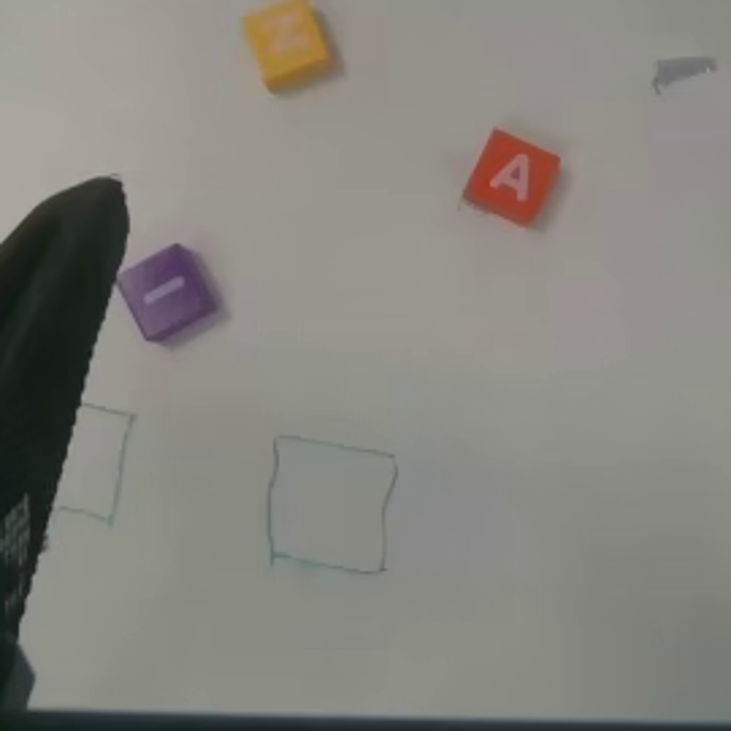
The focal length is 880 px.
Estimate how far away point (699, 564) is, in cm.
34.8
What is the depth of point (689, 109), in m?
0.375
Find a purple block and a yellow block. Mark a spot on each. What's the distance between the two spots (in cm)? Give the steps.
Purple block: at (166, 293), depth ≈ 35.2 cm
Yellow block: at (282, 28), depth ≈ 36.6 cm
Difference across the image ≈ 11.8 cm
Depth difference = 36.6 − 35.2 = 1.4 cm
Straight-line distance = √(difference across the image² + depth difference²) = √(11.8² + 1.4²) = 11.9 cm
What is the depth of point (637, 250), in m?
0.367
